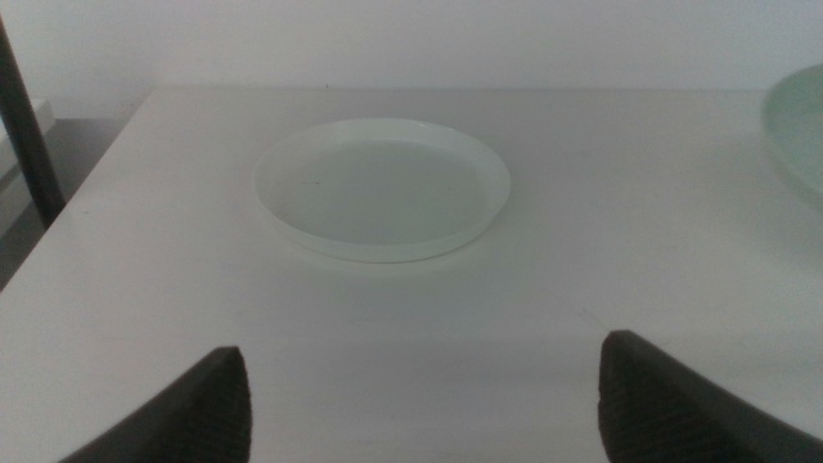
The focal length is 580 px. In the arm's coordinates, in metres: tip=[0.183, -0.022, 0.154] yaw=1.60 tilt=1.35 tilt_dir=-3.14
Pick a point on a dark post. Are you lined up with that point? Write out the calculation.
Dark post: pixel (26, 129)
Where the gripper would land if lowered vertically: below the image
Gap right in the image: about -0.242 m
Gap up in the image: about 0.266 m
Image right, in the arm's axes = (cos(yaw), sin(yaw)) = (cos(1.60), sin(1.60)) = (-0.029, 1.000)
Image up, in the arm's axes = (-sin(yaw), cos(yaw)) = (-1.000, -0.029)
Move = gap right * image right + gap up * image up = -0.242 * (-0.029, 1.000) + 0.266 * (-1.000, -0.029) = (-0.259, -0.250) m
Target = tip + move = (0.183, -0.022) + (-0.259, -0.250) = (-0.076, -0.272) m
Length of the move = sqrt((-0.259)^2 + (-0.250)^2) = 0.360 m
Lined up (within 0.02 m)? 0.360 >= 0.02, so no
